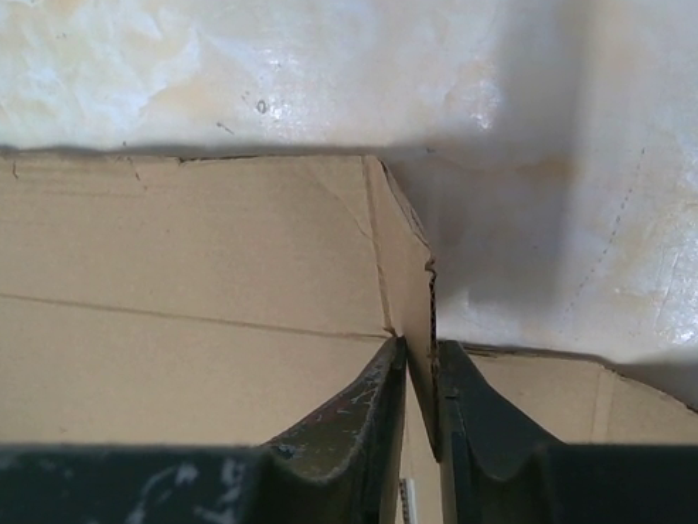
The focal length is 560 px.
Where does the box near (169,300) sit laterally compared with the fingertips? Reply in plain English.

The TCP must translate sideways to align with the box, by 0.089 metres to the left.

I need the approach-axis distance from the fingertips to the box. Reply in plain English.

To be level with the box, the gripper must still advance 0.040 metres.

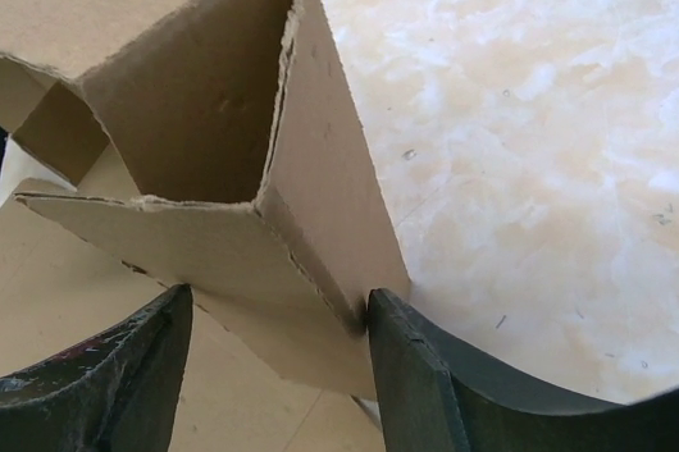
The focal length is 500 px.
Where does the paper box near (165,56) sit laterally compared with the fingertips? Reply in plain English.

The TCP must translate sideways to align with the paper box near (165,56), by 0.019 metres to the left.

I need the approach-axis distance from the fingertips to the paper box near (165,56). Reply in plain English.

To be level with the paper box near (165,56), the gripper must still advance 0.006 metres.

